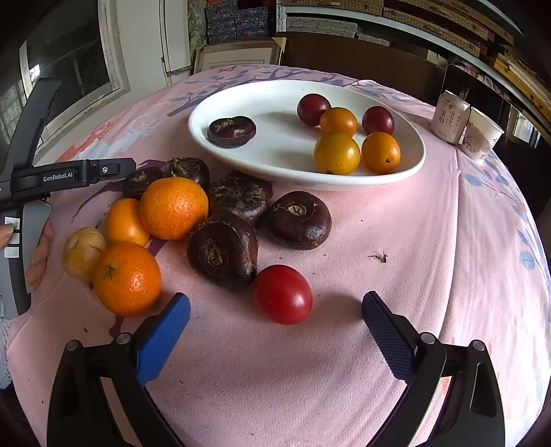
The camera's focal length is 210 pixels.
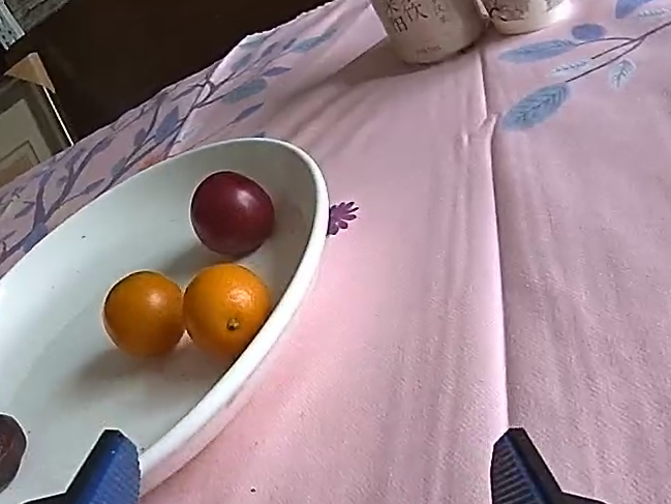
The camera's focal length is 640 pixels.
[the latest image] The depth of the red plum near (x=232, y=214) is 29.5 centimeters.
